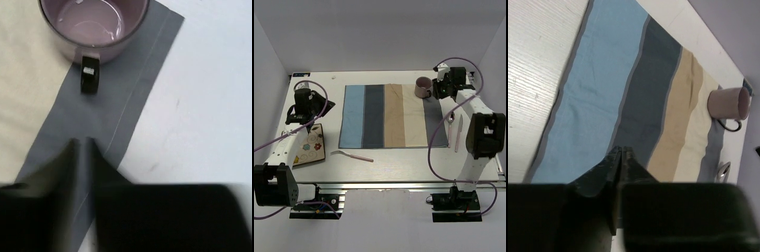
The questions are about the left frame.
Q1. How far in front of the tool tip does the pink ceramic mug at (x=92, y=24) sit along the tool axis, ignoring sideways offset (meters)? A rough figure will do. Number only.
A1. 0.16

